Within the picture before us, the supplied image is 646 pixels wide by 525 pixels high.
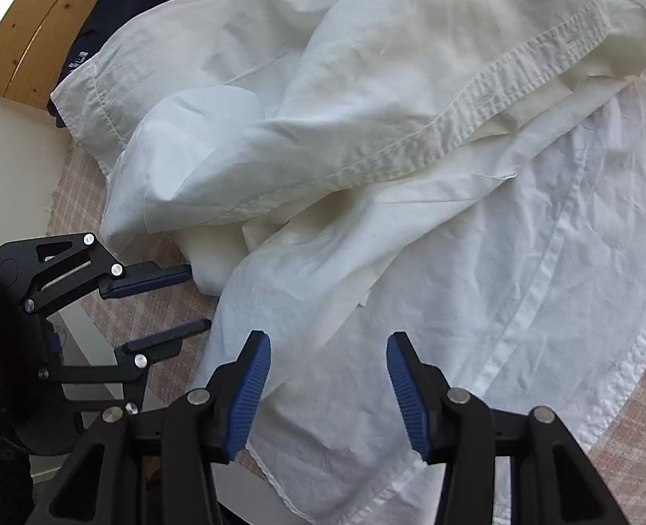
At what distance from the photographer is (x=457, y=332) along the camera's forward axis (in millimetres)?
137

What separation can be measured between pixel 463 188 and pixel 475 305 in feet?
0.187

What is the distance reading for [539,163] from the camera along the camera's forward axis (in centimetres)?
12.5

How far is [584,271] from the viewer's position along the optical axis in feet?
0.370

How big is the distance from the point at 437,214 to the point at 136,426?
135mm

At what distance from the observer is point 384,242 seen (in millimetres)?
126

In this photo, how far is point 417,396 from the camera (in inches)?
2.76

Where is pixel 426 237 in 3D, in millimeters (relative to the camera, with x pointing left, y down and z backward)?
(-52, -13, -147)

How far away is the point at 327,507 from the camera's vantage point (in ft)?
0.505

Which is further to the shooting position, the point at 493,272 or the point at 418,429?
the point at 493,272

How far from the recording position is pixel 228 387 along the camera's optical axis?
0.073 m

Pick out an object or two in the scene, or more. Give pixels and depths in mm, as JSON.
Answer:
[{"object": "shirt", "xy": [425, 206], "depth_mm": 127}]

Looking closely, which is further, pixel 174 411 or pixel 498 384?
pixel 498 384

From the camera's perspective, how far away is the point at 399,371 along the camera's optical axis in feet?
0.290

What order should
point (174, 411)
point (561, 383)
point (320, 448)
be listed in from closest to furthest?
1. point (174, 411)
2. point (561, 383)
3. point (320, 448)

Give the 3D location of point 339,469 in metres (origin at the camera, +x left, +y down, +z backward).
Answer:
(-0.010, 0.125, -0.153)

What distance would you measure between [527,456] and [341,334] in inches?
4.69

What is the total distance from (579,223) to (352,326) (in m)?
0.136
